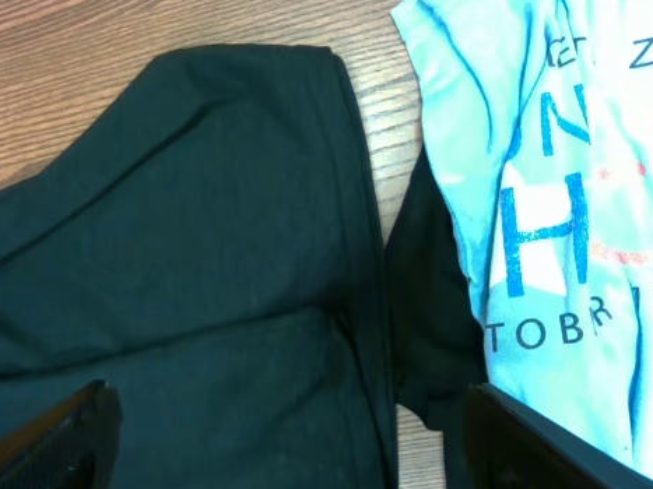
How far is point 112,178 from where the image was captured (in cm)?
29.3

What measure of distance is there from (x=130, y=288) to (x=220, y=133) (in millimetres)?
121

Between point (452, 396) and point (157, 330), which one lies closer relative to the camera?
point (452, 396)

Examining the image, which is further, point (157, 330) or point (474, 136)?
point (157, 330)

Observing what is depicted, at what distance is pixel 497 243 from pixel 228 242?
0.519 ft

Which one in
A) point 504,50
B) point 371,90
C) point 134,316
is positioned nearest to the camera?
point 504,50

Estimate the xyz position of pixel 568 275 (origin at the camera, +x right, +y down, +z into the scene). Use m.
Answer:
(0.118, 0.015, 0.231)

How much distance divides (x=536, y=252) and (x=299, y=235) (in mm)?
131

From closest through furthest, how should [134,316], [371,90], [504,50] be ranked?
[504,50] → [371,90] → [134,316]

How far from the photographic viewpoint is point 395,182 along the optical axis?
0.927 ft

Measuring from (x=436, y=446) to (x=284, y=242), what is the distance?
6.38 inches

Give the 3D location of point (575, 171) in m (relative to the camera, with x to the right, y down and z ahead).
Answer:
(0.125, -0.037, 0.238)

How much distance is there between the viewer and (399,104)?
0.278 metres

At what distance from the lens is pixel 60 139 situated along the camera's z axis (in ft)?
0.978

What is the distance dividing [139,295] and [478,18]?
26.6cm

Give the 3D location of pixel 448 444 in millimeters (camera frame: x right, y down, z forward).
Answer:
(71, 119, 275)

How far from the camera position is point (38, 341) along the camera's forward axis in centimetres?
31.0

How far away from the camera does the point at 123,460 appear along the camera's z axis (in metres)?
0.307

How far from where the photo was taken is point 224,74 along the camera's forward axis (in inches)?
11.06

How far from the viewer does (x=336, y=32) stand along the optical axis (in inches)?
10.90

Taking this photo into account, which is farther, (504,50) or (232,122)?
(232,122)

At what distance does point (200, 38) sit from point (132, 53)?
0.048 m

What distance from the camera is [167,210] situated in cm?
29.2
